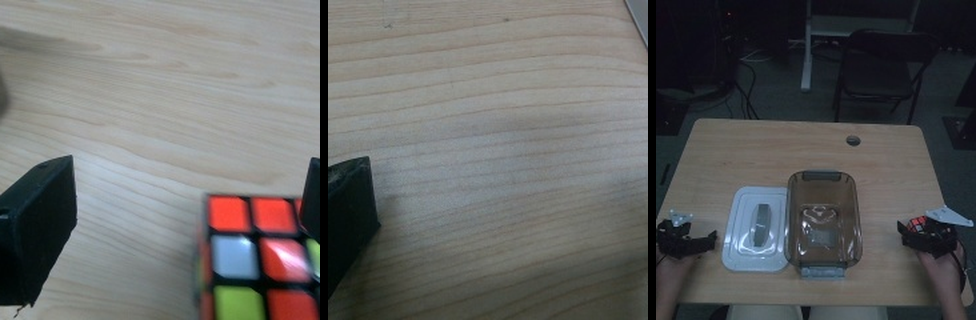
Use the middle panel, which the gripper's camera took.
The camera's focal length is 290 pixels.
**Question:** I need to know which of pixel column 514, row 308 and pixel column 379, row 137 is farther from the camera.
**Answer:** pixel column 379, row 137

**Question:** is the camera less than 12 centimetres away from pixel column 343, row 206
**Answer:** yes

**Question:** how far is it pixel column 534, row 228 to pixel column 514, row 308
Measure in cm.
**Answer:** 2.5 centimetres

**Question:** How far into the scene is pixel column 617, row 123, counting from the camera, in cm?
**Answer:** 11.2 centimetres

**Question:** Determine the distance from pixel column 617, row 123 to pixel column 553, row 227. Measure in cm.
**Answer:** 4.9 centimetres

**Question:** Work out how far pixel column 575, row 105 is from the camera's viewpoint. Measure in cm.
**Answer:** 11.6 centimetres

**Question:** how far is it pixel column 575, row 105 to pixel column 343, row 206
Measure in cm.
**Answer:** 9.0 centimetres

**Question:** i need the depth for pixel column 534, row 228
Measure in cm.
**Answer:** 9.6 centimetres

